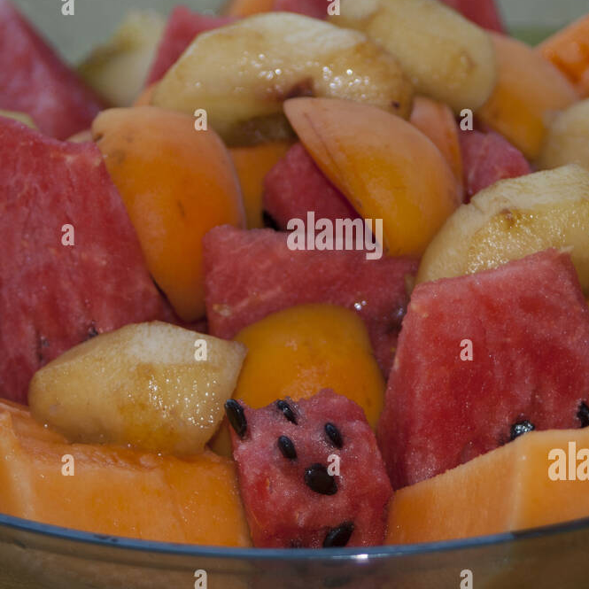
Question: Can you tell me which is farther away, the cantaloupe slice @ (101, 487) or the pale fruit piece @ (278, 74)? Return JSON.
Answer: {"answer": "pale fruit piece"}

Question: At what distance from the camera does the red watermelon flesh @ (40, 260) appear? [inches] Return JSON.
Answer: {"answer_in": 19.5}

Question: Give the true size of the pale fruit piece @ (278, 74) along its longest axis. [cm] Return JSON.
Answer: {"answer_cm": 6.7}

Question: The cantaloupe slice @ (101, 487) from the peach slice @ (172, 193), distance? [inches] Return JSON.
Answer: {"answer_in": 3.5}

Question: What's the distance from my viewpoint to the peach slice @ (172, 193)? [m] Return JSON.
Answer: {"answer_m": 0.488}

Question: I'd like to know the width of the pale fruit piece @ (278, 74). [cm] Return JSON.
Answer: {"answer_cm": 3.4}

